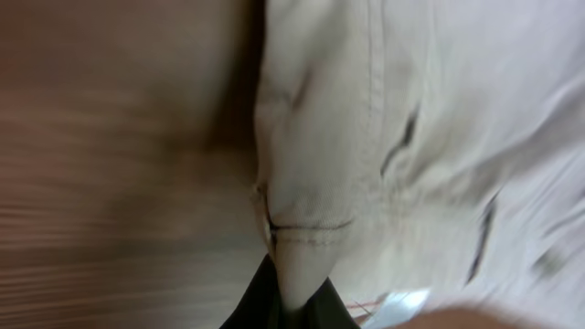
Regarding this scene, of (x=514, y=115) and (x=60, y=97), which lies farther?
(x=514, y=115)

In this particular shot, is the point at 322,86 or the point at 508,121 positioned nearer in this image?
the point at 322,86

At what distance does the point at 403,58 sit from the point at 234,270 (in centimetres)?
16.5

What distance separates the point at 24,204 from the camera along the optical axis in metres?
0.144

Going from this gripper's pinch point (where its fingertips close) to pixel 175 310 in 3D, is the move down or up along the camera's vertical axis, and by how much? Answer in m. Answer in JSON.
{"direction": "down", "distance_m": 0.046}

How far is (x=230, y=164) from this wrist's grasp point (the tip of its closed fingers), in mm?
85

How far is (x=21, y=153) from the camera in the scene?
0.143m

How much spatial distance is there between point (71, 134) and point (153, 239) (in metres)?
0.067

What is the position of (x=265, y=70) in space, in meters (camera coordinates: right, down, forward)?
(-0.015, -0.051, 0.160)

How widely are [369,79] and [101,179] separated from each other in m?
0.160

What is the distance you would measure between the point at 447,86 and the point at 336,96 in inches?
3.38

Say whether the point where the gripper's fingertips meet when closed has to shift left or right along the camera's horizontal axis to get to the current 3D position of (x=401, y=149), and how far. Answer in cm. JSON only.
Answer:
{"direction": "right", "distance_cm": 7.3}

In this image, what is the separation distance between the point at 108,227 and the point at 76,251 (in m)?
0.020

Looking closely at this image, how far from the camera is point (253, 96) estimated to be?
0.164 m

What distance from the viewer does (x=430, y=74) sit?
0.642 ft

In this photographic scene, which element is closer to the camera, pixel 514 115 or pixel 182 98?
pixel 182 98

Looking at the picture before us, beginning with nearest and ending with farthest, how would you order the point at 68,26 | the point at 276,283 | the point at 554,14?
the point at 276,283
the point at 68,26
the point at 554,14

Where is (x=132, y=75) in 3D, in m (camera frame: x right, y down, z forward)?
(-0.083, -0.047, 0.152)

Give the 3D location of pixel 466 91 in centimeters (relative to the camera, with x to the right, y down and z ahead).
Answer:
(12.3, -5.2, 20.9)

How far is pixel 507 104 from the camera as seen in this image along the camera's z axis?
222 millimetres

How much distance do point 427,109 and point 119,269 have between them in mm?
209

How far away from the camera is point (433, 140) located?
20.5 cm

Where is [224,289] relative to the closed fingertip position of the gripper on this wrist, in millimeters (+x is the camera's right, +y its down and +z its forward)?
(-38, 37, 73)

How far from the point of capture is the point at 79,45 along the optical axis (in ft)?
0.477

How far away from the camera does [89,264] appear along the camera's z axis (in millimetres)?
153

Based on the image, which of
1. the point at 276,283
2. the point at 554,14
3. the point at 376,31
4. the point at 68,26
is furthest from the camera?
the point at 554,14

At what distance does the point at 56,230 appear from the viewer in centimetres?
14.9
